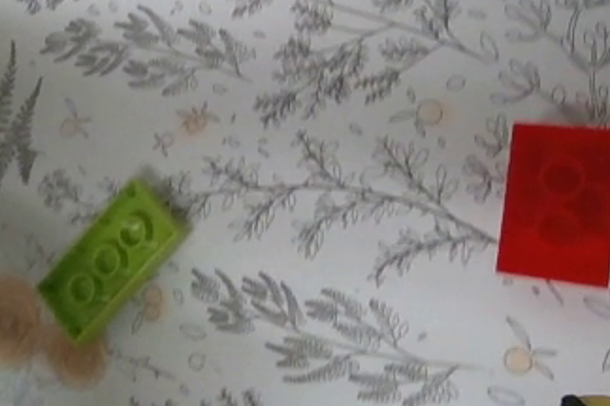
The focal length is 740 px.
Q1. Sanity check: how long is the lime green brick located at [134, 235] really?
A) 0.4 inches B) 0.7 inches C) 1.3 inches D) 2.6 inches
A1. D

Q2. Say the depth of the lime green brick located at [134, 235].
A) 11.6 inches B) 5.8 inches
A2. A

